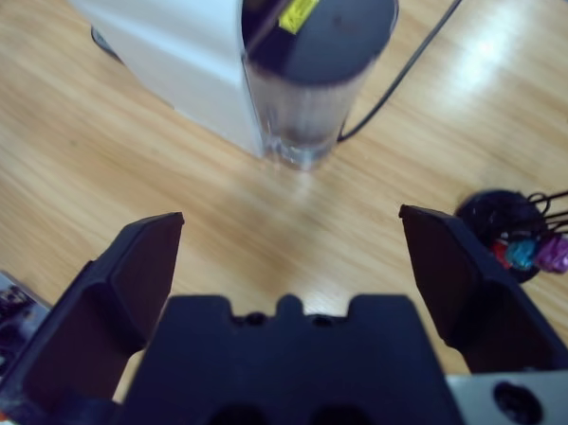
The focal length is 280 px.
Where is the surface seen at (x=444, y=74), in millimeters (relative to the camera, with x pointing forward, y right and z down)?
(357, 200, -173)

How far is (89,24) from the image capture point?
15.04 inches

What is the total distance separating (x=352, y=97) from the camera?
0.690 feet

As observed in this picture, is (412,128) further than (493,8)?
No

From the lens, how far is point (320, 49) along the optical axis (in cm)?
17.7

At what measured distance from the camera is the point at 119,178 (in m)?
0.34

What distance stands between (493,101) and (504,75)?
0.138 feet

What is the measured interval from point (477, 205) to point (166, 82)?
0.36 meters

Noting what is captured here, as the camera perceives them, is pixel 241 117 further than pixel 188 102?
No

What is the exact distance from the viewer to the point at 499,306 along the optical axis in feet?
0.24

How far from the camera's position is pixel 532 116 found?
34.4cm

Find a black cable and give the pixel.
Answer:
[404,74]

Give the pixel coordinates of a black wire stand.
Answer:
[508, 231]

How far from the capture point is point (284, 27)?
7.13 inches

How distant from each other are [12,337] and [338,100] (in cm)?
39.6

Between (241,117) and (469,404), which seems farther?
(241,117)

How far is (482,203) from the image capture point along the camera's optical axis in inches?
12.44

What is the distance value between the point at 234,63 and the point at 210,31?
0.02 metres

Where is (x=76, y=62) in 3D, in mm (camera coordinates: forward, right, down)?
(370, -266, -192)
